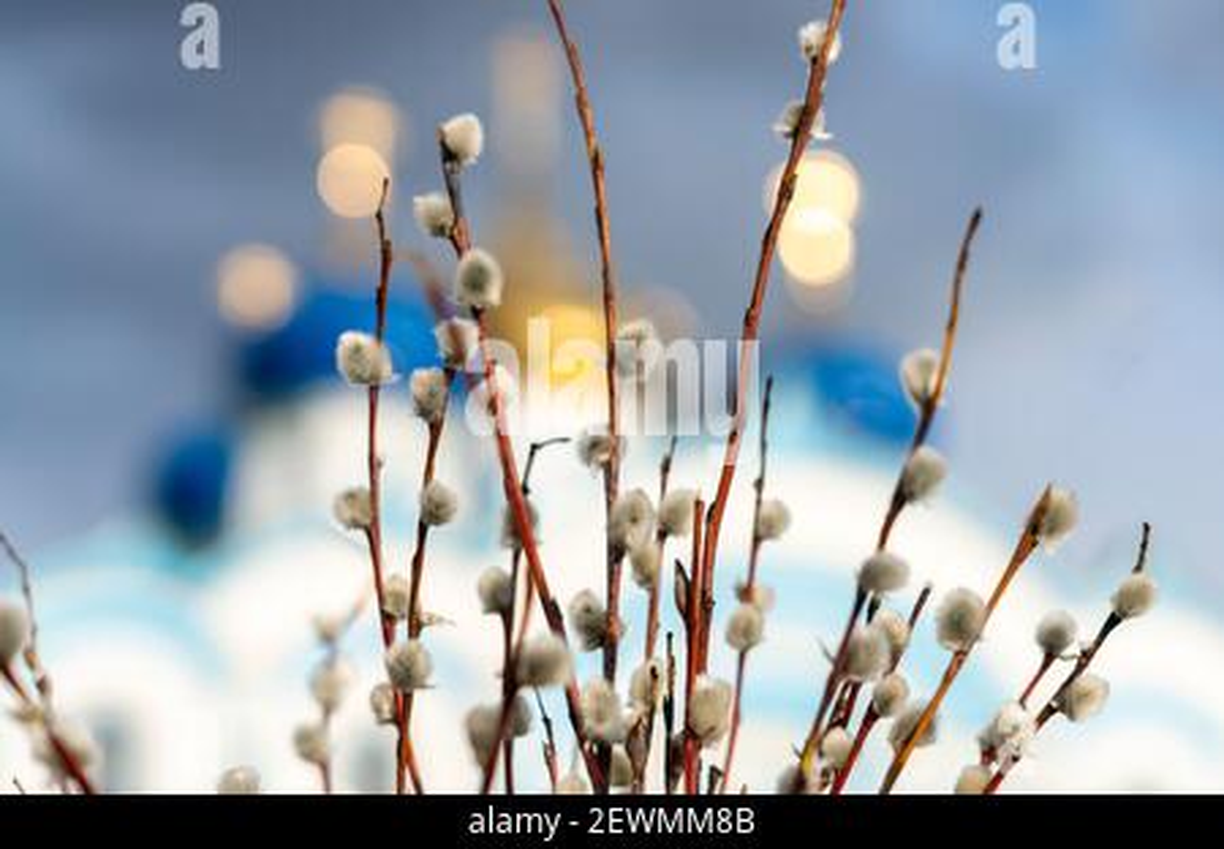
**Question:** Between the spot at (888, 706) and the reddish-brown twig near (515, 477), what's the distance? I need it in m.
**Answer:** approx 0.162 metres

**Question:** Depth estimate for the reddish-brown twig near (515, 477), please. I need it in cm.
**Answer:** Maybe 72.2 centimetres.

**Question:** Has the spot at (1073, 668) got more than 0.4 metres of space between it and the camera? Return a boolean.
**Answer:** True

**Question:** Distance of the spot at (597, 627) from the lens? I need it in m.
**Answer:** Looks like 0.767 metres.

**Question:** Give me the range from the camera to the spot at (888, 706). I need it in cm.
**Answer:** 75.7 centimetres from the camera.

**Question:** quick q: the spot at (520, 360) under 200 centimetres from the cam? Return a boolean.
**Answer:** True

